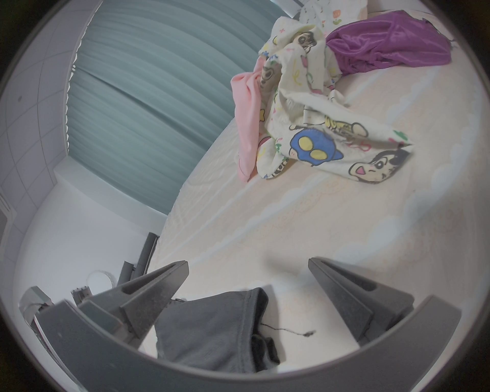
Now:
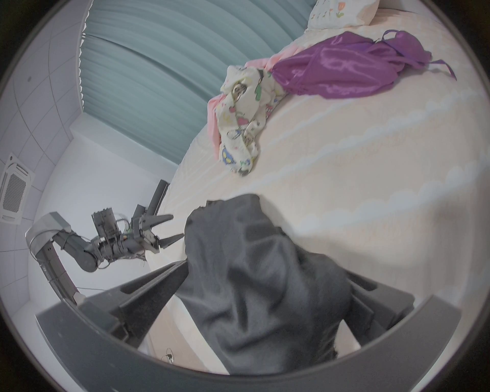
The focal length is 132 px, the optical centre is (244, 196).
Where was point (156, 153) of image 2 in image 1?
[143, 203]
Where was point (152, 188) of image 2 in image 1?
[141, 242]
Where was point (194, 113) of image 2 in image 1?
[182, 157]
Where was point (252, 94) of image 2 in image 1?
[322, 54]
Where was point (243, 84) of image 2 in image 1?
[312, 34]
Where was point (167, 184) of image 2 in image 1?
[156, 237]
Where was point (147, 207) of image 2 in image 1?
[135, 265]
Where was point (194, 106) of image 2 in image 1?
[182, 149]
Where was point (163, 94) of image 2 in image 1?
[149, 138]
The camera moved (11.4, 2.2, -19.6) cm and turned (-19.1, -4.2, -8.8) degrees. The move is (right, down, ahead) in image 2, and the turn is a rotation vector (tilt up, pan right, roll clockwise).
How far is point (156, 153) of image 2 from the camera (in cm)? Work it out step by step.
In image 1: (143, 203)
Lens distortion: too large to triangulate
Estimated depth ≈ 237.7 cm
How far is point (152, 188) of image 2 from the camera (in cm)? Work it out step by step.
In image 1: (141, 242)
Lens distortion: too large to triangulate
Estimated depth ≈ 234.3 cm
